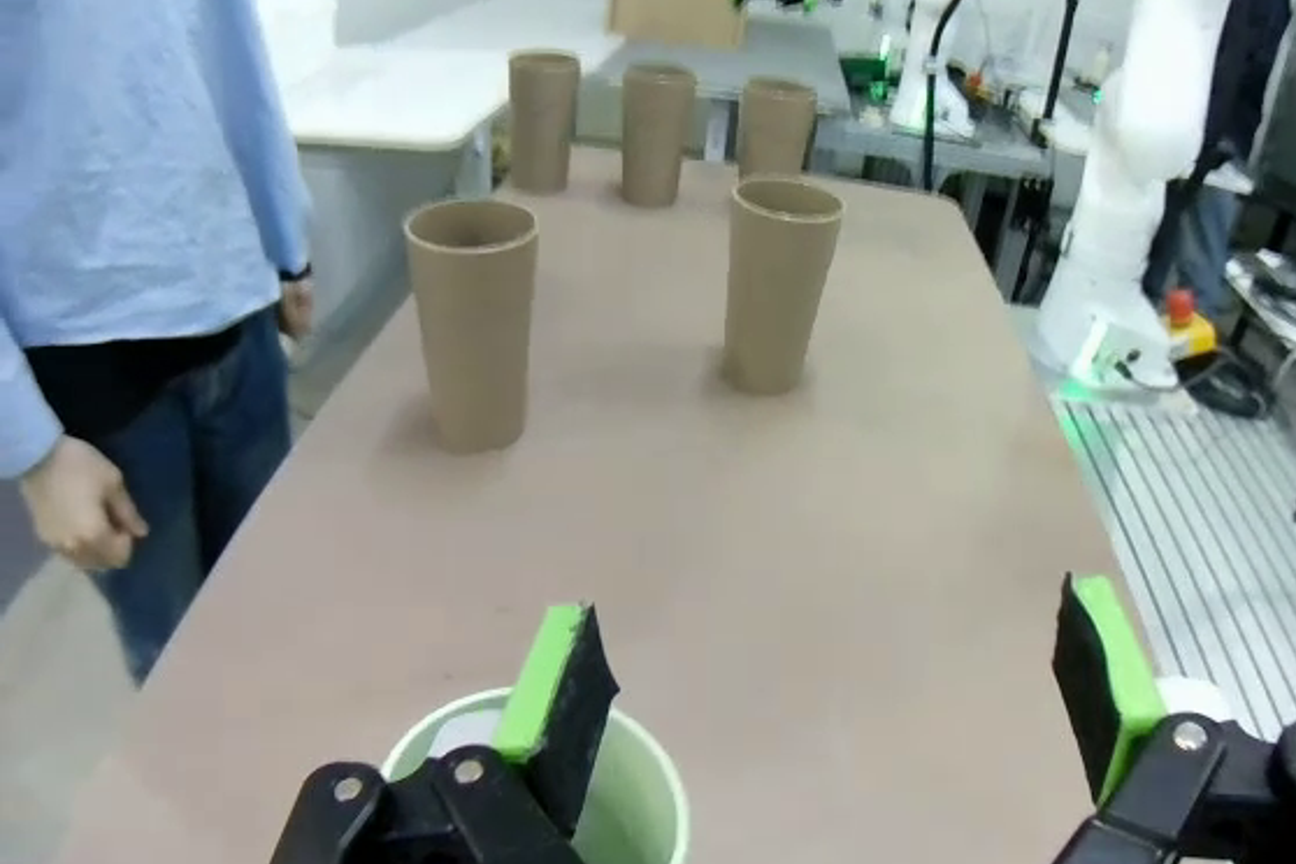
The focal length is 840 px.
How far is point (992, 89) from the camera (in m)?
2.628
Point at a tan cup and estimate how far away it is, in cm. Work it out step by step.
Pixel: (477, 402)
Endpoints: (467, 201), (494, 448)
Apparent span = √((494 − 467)² + (448 − 201)²) = 248 px
True span ≈ 17.6 cm
Depth = focal length × true span ÷ apparent span = 840 × 17.6 ÷ 248 = 59.6 cm
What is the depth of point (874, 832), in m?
0.369
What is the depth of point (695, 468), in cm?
60.1
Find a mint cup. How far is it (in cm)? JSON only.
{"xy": [632, 839], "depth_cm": 24.3}
